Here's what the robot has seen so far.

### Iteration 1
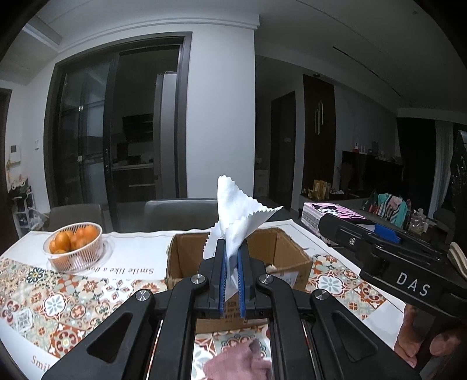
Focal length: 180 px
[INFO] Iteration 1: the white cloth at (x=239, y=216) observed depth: 141 millimetres

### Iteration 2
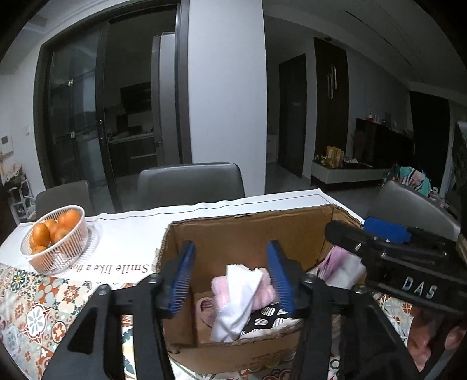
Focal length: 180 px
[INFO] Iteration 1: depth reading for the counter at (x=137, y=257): 493 millimetres
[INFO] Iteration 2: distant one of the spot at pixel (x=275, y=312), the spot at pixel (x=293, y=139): The spot at pixel (x=293, y=139)

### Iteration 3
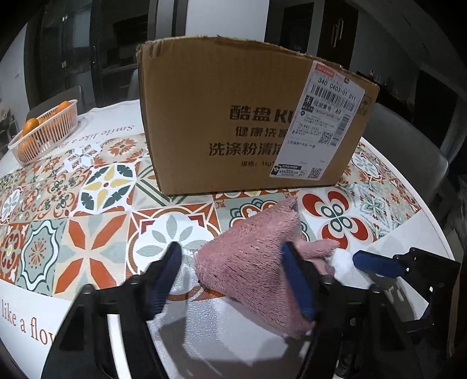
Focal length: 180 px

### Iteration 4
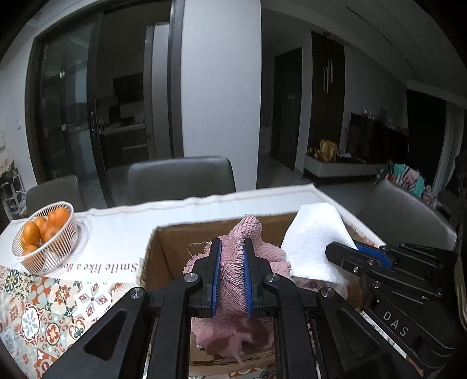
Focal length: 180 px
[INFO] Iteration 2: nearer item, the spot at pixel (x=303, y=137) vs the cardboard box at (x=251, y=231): The cardboard box at (x=251, y=231)
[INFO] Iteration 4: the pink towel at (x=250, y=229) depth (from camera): 131 millimetres
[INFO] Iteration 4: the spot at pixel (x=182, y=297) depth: 66 millimetres
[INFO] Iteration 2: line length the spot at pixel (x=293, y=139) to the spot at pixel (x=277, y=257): 3171 millimetres
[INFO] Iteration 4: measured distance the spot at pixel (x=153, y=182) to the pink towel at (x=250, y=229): 493 millimetres
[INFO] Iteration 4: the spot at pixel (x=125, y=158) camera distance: 2783 millimetres
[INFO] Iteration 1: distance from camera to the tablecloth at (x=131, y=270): 428 millimetres
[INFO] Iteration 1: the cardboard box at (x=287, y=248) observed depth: 343 millimetres
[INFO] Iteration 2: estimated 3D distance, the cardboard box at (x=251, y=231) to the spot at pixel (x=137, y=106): 3514 millimetres
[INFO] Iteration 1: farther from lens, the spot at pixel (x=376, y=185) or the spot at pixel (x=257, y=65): The spot at pixel (x=376, y=185)
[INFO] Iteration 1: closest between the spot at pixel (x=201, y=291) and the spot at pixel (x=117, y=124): The spot at pixel (x=201, y=291)
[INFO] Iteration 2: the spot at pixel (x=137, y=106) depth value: 2698 millimetres
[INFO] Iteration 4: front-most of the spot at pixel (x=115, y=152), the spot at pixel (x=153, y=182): The spot at pixel (x=153, y=182)
